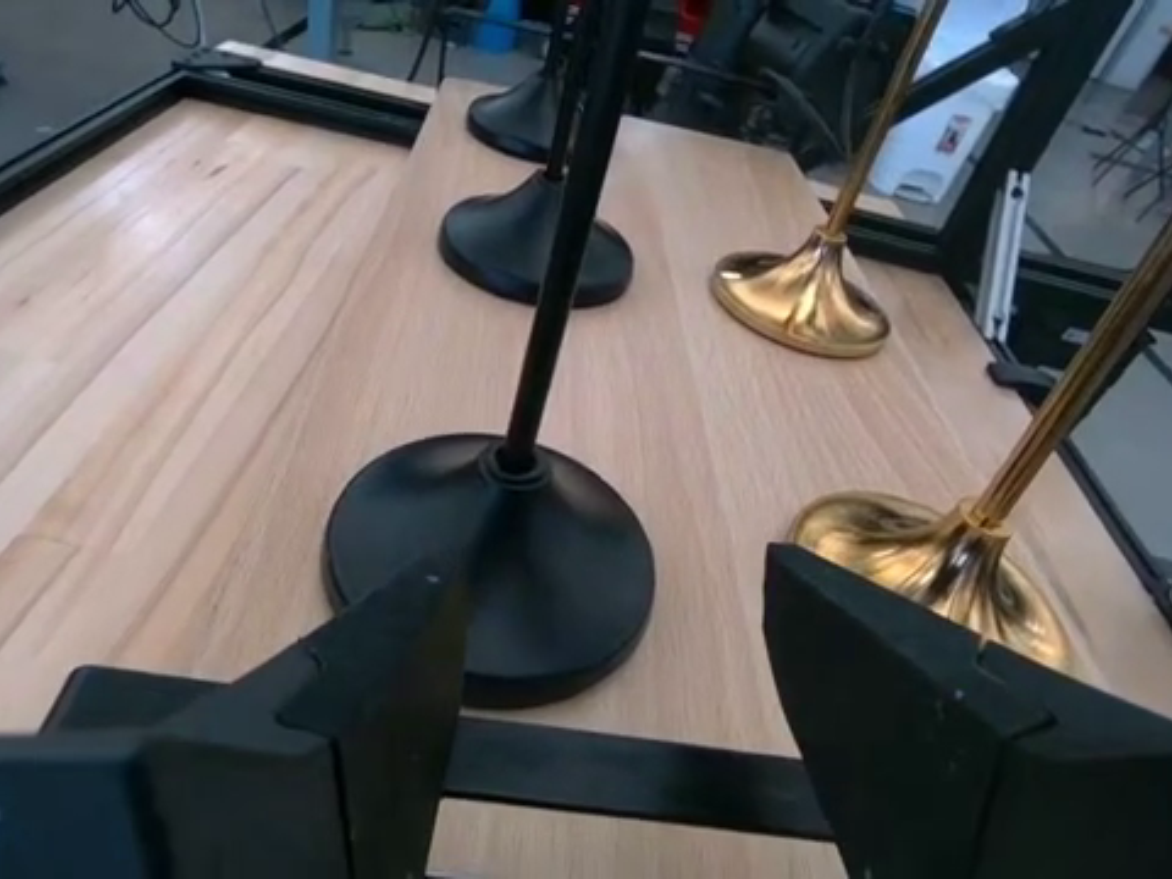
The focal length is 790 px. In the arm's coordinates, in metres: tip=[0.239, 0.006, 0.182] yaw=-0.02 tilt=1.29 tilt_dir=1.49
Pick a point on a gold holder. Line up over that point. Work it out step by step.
Gold holder: pixel (929, 553)
Spot straight below the gripper: below the image
Gap right in the image ~ 0.080 m
Gap up in the image ~ 0.049 m
Image right, in the arm's axes = (cos(yaw), sin(yaw)) = (cos(-0.02), sin(-0.02)) = (1.000, -0.020)
Image up, in the arm's axes = (-sin(yaw), cos(yaw)) = (0.020, 1.000)
Move = gap right * image right + gap up * image up = 0.080 * (1.000, -0.020) + 0.049 * (0.020, 1.000) = (0.081, 0.047) m
New position = tip + move = (0.239, 0.006) + (0.081, 0.047) = (0.320, 0.053) m
Distance to move = sqrt(0.081**2 + 0.047**2) = 0.094 m
Already lined up (within 0.02 m)? 0.094 >= 0.02, so no
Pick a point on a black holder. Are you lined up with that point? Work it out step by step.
Black holder: pixel (484, 499)
Spot straight below the gripper: below the image
Gap right in the image ~ -0.018 m
Gap up in the image ~ 0.048 m
Image right, in the arm's axes = (cos(yaw), sin(yaw)) = (cos(-0.02), sin(-0.02)) = (1.000, -0.020)
Image up, in the arm's axes = (-sin(yaw), cos(yaw)) = (0.020, 1.000)
Move = gap right * image right + gap up * image up = -0.018 * (1.000, -0.020) + 0.048 * (0.020, 1.000) = (-0.017, 0.048) m
New position = tip + move = (0.239, 0.006) + (-0.017, 0.048) = (0.222, 0.054) m
Distance to move = sqrt((-0.017)**2 + 0.048**2) = 0.051 m
Lined up (within 0.02 m)? 0.051 >= 0.02, so no
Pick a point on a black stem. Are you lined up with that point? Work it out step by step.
Black stem: pixel (538, 367)
Spot straight below the gripper: below the image
Gap right in the image ~ -0.013 m
Gap up in the image ~ 0.047 m
Image right, in the arm's axes = (cos(yaw), sin(yaw)) = (cos(-0.02), sin(-0.02)) = (1.000, -0.020)
Image up, in the arm's axes = (-sin(yaw), cos(yaw)) = (0.020, 1.000)
Move = gap right * image right + gap up * image up = -0.013 * (1.000, -0.020) + 0.047 * (0.020, 1.000) = (-0.012, 0.047) m
New position = tip + move = (0.239, 0.006) + (-0.012, 0.047) = (0.227, 0.053) m
Distance to move = sqrt((-0.012)**2 + 0.047**2) = 0.049 m
Lined up (within 0.02 m)? 0.049 >= 0.02, so no
